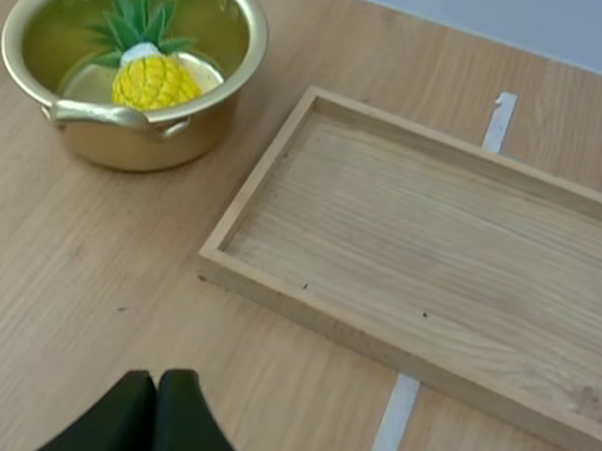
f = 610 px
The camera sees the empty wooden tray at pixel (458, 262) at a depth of 38 centimeters.
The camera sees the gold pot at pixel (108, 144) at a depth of 36 centimeters.
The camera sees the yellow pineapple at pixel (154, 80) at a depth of 37 centimeters.
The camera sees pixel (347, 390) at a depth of 33 centimeters.
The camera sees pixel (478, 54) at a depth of 51 centimeters.
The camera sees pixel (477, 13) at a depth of 51 centimeters.
